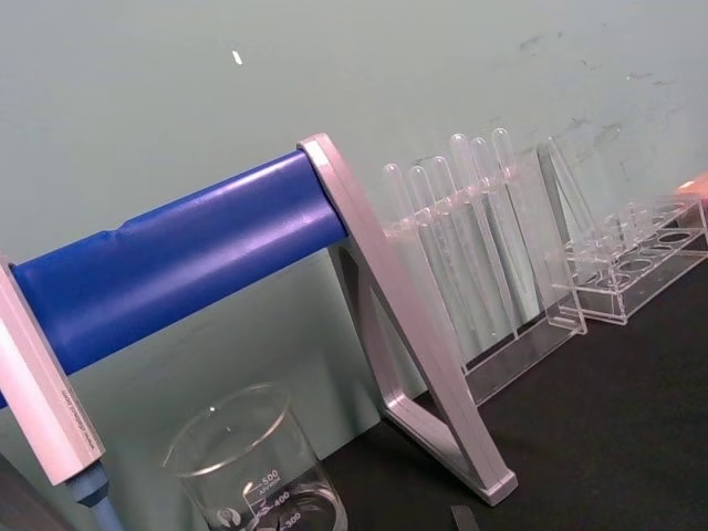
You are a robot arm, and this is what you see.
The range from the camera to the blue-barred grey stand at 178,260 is 252 mm.
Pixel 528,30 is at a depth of 434 mm.
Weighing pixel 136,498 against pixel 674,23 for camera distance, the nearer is pixel 136,498.
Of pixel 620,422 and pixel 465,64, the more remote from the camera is pixel 465,64.
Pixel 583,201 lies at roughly 493 mm from the camera.
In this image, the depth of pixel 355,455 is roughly 397 mm.
